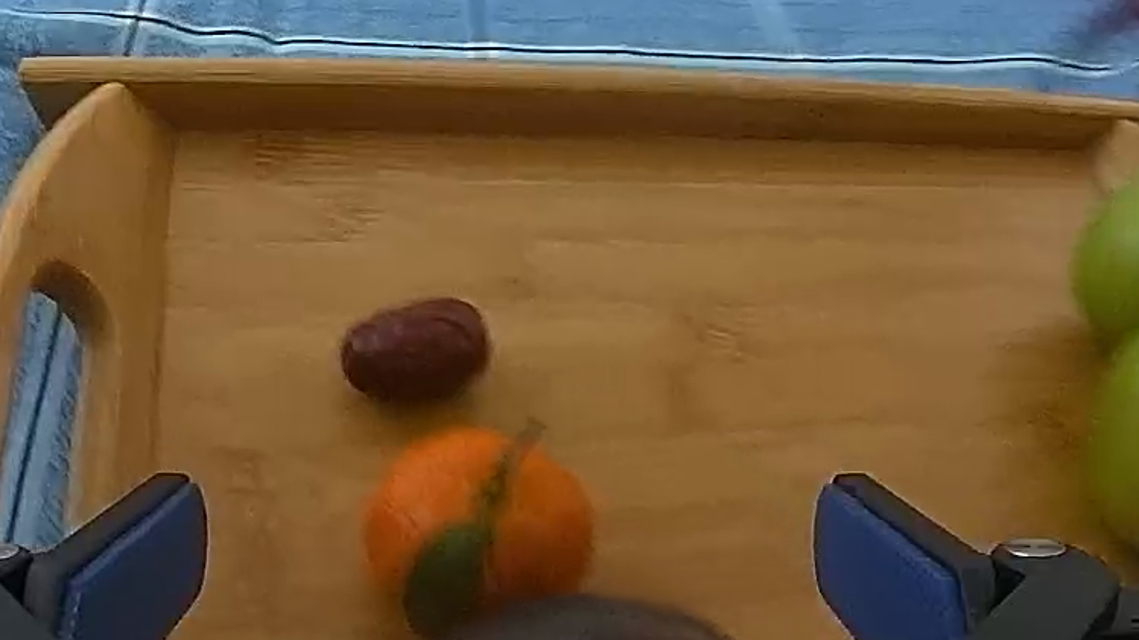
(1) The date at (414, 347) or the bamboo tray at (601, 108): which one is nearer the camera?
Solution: The date is the nearer one.
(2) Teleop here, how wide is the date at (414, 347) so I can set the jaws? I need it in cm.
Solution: 3.1 centimetres
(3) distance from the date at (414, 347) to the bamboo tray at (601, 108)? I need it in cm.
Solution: Straight line: 11.1 centimetres.
